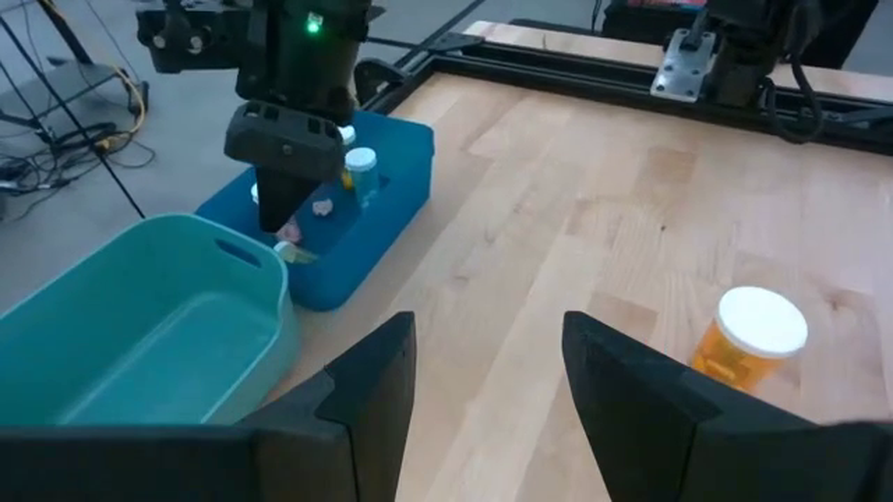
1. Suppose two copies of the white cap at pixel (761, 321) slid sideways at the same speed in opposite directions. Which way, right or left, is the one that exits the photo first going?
Right.
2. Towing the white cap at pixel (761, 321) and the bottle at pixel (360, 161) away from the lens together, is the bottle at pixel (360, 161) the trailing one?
No.
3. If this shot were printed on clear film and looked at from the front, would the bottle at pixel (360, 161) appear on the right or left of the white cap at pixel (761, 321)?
Left.
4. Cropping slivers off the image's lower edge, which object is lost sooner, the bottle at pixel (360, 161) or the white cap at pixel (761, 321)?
The white cap.
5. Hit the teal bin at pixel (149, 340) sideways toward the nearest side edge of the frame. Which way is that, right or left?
Left.
